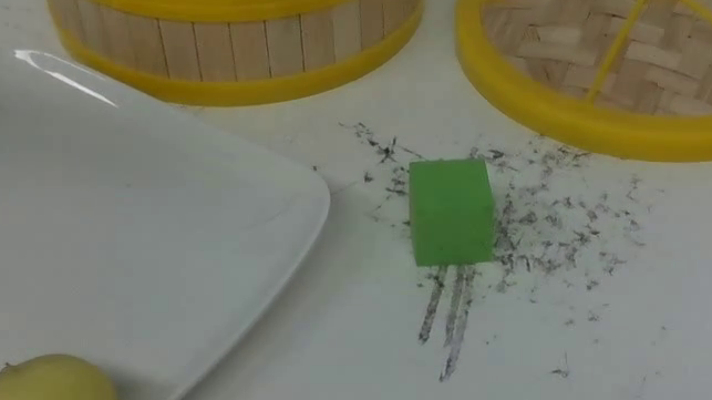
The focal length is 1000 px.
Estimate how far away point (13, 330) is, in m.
0.417
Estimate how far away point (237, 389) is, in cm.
40.2
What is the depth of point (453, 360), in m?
0.415
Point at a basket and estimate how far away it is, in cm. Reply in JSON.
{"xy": [278, 11], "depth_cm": 50.7}
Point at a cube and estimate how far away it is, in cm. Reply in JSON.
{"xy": [450, 188], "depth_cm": 44.2}
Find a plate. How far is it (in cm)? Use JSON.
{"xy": [37, 218], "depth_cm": 46.6}
